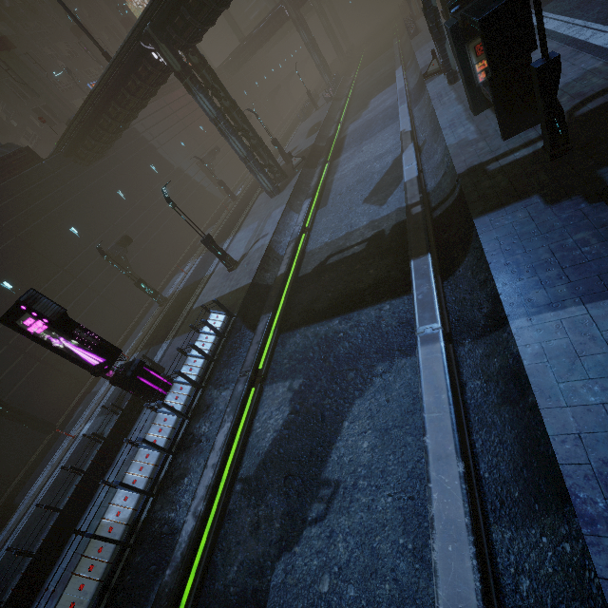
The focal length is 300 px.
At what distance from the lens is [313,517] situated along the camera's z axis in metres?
7.07

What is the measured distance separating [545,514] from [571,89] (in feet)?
42.0

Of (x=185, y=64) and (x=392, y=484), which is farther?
(x=185, y=64)

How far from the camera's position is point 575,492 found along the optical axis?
4.11 meters

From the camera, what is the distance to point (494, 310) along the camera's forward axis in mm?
6988

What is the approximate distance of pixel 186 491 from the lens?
31.0 feet

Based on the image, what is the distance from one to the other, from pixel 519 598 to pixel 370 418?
392 centimetres

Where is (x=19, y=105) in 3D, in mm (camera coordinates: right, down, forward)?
(-30038, -20911, 32094)

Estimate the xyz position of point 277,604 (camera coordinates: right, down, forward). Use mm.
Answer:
(-543, 6255, 6324)

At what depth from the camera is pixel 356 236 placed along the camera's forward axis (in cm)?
1448

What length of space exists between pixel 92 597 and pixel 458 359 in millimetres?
10863

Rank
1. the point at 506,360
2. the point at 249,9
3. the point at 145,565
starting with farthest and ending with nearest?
1. the point at 249,9
2. the point at 145,565
3. the point at 506,360

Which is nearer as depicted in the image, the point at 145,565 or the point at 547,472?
the point at 547,472

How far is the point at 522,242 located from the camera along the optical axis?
7.28 meters

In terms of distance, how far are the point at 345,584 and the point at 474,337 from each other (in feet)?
19.3

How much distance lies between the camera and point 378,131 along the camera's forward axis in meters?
22.9

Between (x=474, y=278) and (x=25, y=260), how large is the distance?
86.5 ft

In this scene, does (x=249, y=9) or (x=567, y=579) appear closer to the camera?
(x=567, y=579)

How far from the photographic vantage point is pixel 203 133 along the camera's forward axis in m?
39.3

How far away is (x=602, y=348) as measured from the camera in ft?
16.3

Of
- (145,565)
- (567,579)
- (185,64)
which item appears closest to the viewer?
(567,579)

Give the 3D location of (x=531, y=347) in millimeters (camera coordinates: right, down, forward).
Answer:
(4216, 801, 5633)

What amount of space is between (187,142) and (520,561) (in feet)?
141
